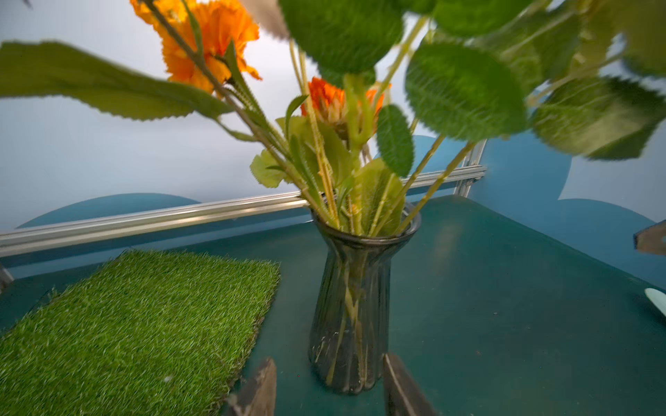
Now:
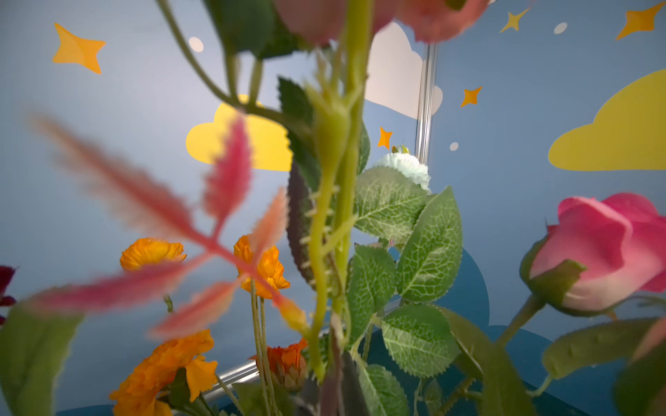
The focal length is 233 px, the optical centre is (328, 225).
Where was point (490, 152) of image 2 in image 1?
out of view
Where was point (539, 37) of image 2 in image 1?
out of view
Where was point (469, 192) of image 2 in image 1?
hidden
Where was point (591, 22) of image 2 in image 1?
out of view
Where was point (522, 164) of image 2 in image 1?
out of view
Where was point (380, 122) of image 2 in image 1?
out of view
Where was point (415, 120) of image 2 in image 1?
out of view
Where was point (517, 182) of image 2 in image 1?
out of view
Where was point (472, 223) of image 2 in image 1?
hidden
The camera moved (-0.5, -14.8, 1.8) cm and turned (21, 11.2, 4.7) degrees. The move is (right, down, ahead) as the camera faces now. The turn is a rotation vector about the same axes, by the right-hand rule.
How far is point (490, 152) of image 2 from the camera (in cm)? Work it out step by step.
Same point in image 1: out of view, so can't triangulate
Estimated depth ≈ 64.7 cm
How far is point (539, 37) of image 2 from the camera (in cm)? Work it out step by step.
Same point in image 1: out of view, so can't triangulate
Estimated depth ≈ 54.8 cm
